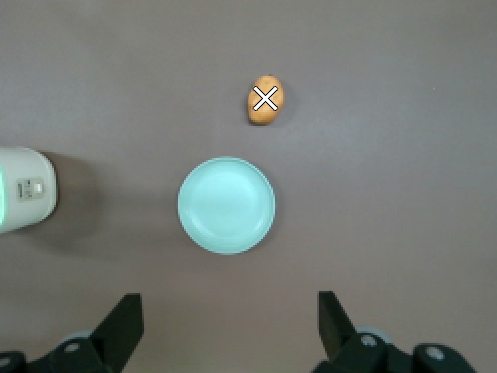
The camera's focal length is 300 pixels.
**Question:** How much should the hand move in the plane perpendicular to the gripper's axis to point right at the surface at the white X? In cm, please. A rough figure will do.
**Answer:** right 3, up 16

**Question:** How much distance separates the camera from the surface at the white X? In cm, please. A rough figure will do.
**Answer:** 55

